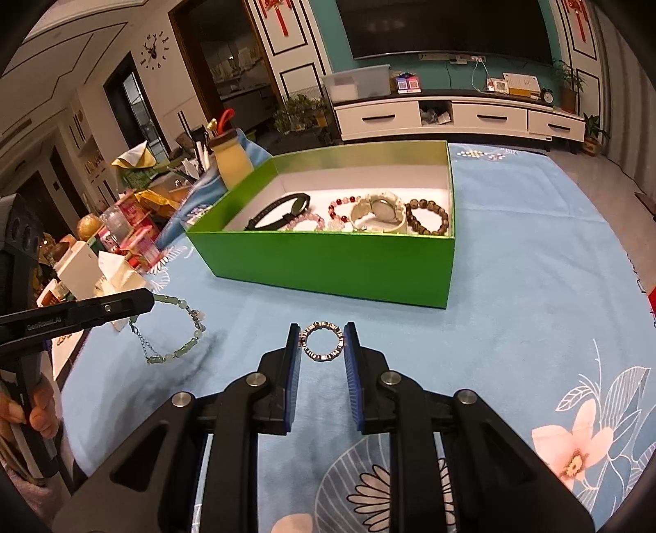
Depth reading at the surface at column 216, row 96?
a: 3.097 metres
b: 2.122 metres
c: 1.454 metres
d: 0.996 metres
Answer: b
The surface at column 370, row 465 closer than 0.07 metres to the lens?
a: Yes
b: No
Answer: b
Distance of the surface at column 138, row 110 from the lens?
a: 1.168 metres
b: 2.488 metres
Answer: b
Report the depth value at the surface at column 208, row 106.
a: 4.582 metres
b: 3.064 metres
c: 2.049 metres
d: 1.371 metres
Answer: c
